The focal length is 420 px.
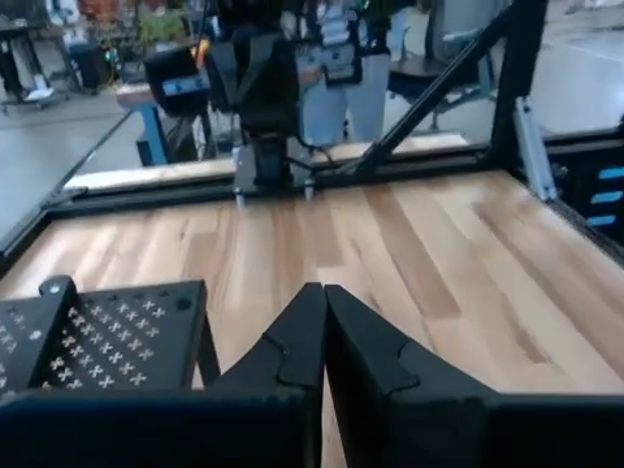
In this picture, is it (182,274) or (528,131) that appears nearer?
(182,274)

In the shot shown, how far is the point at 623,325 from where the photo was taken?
15.18 inches

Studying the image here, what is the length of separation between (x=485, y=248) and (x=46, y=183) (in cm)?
311.5

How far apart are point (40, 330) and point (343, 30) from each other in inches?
11.90

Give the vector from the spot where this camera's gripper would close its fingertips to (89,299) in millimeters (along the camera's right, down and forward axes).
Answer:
(-140, 20, 139)

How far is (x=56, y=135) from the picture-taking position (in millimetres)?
3711

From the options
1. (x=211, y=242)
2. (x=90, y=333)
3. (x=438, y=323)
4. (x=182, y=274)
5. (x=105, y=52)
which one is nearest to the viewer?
(x=90, y=333)

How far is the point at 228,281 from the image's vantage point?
1.594 ft

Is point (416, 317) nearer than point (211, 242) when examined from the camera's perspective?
Yes

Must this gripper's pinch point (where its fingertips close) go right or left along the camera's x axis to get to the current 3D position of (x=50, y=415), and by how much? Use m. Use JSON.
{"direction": "left", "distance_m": 0.025}

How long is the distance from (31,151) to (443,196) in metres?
3.86

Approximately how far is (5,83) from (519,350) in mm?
5474

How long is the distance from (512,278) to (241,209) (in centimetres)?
38.1

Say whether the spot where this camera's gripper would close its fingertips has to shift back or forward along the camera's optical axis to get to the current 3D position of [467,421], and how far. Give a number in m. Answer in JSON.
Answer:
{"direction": "back", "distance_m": 0.071}

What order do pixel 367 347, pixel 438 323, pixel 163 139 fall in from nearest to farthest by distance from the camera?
pixel 367 347
pixel 438 323
pixel 163 139

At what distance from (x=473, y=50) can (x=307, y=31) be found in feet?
1.13

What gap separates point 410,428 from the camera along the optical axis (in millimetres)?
52

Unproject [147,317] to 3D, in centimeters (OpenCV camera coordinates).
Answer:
(-9.3, 4.7, 23.2)

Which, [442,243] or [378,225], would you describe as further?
[378,225]

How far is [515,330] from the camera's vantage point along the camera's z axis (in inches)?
15.28

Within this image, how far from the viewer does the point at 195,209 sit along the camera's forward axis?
0.66 metres

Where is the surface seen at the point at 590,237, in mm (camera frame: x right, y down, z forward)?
(323, 4, 507)

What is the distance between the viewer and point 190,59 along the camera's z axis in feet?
1.18

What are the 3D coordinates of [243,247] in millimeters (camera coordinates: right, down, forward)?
(-90, 18, 549)

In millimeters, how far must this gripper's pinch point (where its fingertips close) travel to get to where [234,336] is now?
319

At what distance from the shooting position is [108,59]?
4.28 metres

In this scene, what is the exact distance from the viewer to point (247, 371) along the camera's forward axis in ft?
0.20
